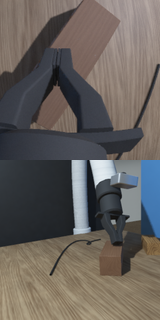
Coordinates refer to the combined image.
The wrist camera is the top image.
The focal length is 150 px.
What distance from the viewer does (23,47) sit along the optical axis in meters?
0.173

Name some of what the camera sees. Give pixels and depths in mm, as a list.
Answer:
- block (85, 52): 147 mm

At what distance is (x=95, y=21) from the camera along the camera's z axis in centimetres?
14.6

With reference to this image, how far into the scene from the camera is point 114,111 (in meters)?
0.222

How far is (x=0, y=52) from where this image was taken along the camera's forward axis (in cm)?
16.6

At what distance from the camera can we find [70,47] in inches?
5.61
